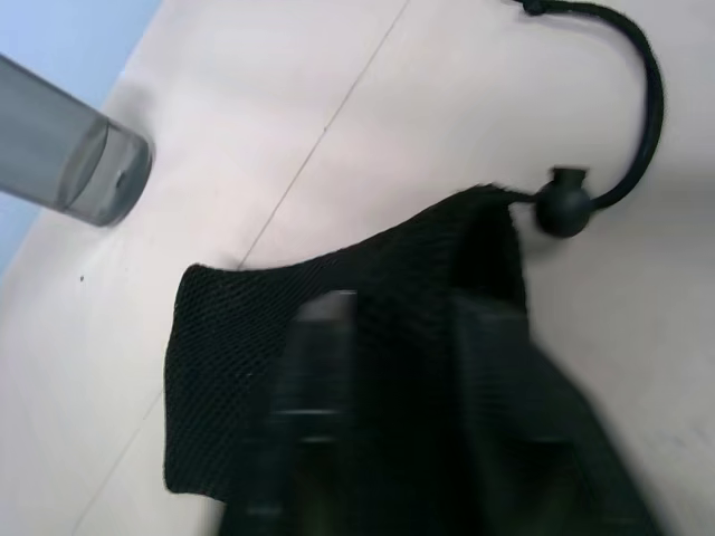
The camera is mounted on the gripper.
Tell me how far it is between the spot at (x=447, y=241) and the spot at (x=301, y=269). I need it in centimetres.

Somewhere around 9.2 cm.

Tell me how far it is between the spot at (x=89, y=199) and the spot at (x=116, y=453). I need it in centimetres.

Somewhere around 18.9 cm.

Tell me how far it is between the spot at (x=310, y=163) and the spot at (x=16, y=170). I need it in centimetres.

Somewhere around 22.3 cm.

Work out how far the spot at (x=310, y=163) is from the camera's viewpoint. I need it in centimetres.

Looks like 22.3 cm.

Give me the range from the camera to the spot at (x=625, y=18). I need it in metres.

That's 0.140 m.

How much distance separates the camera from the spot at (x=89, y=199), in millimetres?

The depth is 327 mm.

